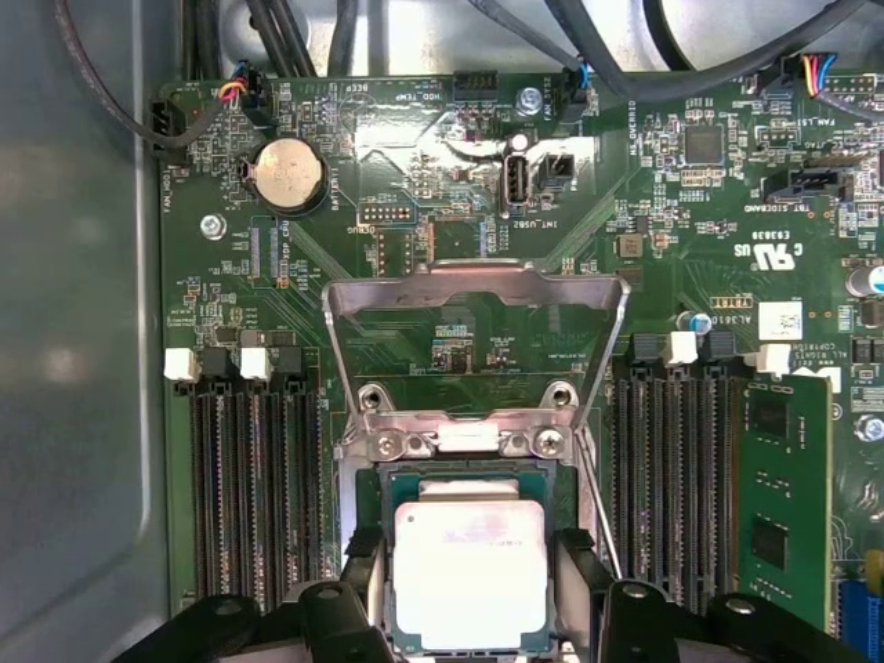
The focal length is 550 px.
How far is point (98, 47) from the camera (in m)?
0.138
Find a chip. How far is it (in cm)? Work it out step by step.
Position in the image: (705, 141)
Endpoints: (685, 145), (723, 145)
Size in pixels = 723 - 685 = 38 px
Physical size ~ 1.1 cm
Depth = focal length * physical size / size in pixels = 550 * 1.1 / 38 = 15.9 cm
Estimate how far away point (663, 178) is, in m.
0.162
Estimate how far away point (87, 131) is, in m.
0.134
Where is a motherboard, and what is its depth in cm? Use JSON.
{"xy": [728, 203], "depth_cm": 16.2}
